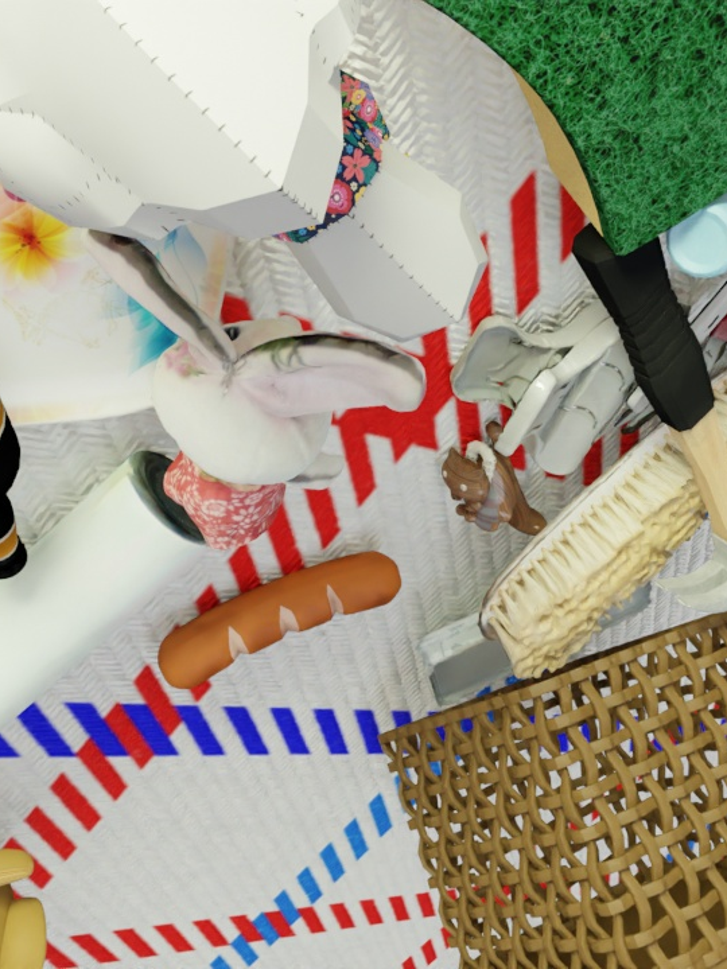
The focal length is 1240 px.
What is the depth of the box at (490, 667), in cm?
96.7
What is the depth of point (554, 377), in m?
0.710
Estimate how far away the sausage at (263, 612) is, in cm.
80.1
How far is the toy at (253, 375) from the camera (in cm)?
58.0
